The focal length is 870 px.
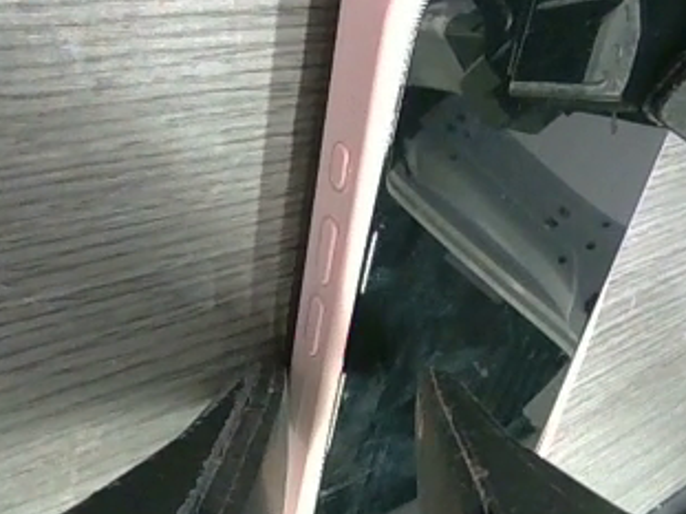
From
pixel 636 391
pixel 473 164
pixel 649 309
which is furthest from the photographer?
pixel 636 391

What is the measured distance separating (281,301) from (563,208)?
0.062 metres

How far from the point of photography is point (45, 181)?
0.106 m

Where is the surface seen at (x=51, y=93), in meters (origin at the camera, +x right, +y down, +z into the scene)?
(-0.034, -0.019, 0.101)

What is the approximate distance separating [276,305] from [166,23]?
0.178ft

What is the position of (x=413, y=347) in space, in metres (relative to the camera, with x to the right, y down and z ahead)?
(0.013, 0.017, 0.158)

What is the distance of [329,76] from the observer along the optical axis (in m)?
0.128

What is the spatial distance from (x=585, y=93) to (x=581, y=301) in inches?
2.35

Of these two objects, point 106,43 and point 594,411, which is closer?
point 106,43

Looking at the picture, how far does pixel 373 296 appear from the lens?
142 millimetres

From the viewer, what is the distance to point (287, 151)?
0.426 feet

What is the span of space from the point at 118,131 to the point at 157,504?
0.049m

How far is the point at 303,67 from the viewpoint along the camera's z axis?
124 millimetres

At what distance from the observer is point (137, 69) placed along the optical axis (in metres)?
0.107

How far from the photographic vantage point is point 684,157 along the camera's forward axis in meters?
0.219

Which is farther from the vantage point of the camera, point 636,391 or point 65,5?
point 636,391

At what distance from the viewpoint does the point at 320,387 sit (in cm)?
14.7

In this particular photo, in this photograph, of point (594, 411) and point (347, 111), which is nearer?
point (347, 111)

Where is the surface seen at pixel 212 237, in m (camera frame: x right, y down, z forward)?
(-0.019, -0.003, 0.128)

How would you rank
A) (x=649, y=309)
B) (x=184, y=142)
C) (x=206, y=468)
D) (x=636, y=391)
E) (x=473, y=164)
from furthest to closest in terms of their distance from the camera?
(x=636, y=391) > (x=649, y=309) > (x=473, y=164) > (x=184, y=142) > (x=206, y=468)

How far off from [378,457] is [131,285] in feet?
0.226

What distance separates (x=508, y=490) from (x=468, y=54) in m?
0.067

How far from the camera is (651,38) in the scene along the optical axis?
15.3 cm
